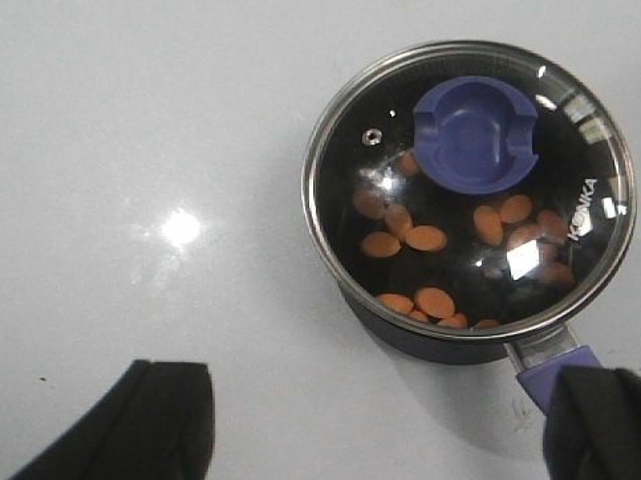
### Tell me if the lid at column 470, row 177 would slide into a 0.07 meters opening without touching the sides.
no

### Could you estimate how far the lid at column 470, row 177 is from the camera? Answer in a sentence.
The image puts the lid at column 470, row 177 at a depth of 0.29 meters.

